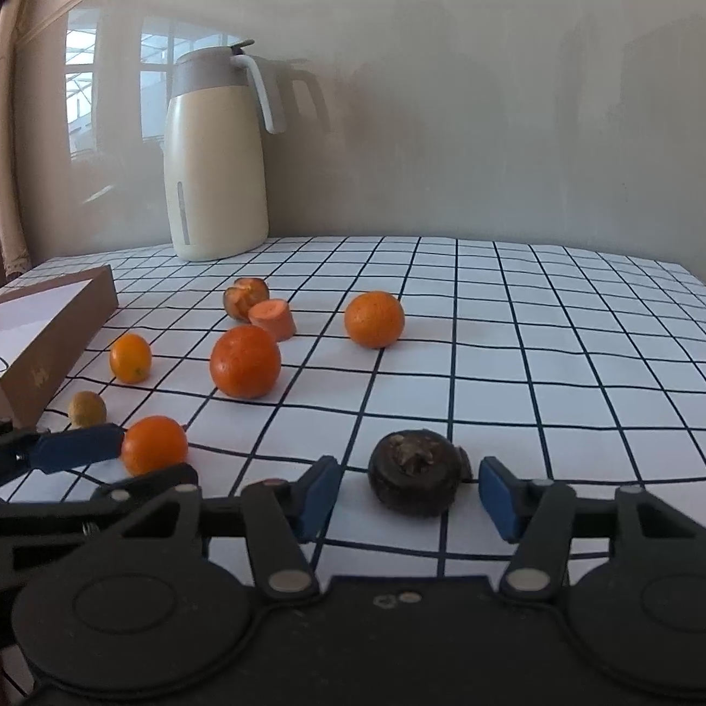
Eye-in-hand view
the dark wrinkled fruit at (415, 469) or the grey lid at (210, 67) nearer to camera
the dark wrinkled fruit

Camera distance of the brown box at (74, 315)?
~25.1 centimetres

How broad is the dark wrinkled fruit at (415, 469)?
~3.4 centimetres

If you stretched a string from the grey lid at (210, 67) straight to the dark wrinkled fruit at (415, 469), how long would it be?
~48.4 centimetres

